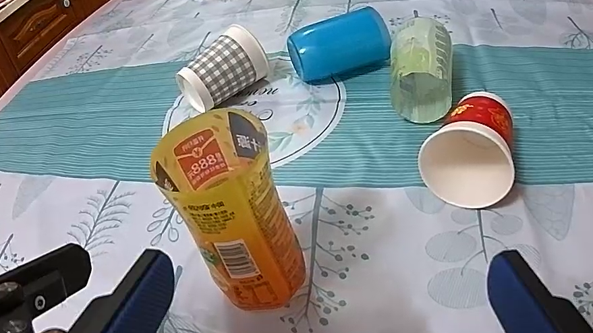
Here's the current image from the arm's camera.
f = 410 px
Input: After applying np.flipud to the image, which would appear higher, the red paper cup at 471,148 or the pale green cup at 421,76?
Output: The red paper cup
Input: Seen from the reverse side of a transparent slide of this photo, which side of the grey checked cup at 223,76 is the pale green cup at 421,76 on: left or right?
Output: Left
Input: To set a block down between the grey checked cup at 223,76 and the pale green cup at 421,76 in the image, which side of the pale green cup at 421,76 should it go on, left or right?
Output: Left
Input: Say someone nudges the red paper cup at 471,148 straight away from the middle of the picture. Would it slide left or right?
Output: Right
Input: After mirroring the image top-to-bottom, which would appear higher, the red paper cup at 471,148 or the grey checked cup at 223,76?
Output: The red paper cup
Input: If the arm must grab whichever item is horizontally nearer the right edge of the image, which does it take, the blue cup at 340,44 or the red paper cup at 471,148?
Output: The red paper cup
